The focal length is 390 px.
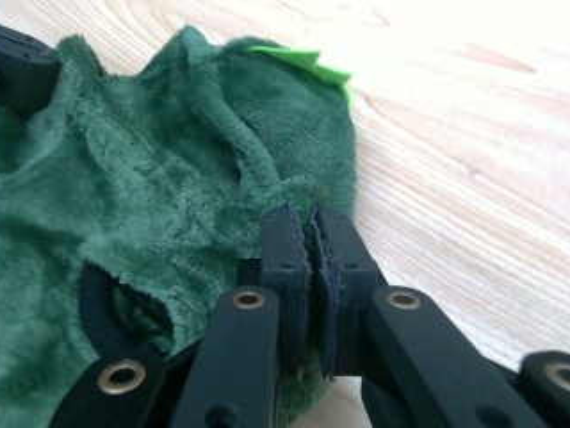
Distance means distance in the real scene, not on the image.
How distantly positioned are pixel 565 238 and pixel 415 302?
10.0 centimetres

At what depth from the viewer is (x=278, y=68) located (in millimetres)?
142

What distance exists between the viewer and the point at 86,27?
22.8 centimetres

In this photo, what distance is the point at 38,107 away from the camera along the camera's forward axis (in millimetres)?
146

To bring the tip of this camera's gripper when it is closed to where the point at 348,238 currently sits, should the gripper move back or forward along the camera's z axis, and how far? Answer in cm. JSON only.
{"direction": "back", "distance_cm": 2.3}

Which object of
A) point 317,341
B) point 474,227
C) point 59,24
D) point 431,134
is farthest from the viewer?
point 59,24

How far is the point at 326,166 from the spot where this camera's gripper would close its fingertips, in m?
0.028

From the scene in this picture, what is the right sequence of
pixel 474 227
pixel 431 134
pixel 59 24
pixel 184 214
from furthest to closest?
1. pixel 59 24
2. pixel 431 134
3. pixel 474 227
4. pixel 184 214

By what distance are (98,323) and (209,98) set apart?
0.080m

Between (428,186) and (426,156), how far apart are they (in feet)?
0.047

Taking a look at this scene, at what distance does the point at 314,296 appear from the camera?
0.297 ft

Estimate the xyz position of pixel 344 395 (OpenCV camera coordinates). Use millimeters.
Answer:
(17, 53, 114)

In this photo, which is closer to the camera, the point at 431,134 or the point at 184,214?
the point at 184,214

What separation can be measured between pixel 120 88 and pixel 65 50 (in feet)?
0.077

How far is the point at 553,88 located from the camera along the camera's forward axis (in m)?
0.169

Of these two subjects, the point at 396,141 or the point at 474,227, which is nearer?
the point at 474,227

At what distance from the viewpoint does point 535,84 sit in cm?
17.1

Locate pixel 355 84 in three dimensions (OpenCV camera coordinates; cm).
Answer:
(3.3, -6.1, 18.3)

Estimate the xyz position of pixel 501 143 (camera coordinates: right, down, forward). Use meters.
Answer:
(0.087, -0.028, 0.159)

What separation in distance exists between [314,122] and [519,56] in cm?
11.6

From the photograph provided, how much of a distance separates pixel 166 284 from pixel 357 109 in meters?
0.119

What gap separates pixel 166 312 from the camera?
9.8cm

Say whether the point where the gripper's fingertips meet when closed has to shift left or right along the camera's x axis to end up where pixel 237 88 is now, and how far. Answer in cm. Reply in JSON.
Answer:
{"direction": "left", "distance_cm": 2.1}

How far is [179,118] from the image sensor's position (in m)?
0.148

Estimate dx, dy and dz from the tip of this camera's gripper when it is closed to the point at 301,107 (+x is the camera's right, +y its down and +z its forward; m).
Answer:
(0.002, -0.043, 0.020)

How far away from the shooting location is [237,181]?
131mm

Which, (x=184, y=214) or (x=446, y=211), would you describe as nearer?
(x=184, y=214)
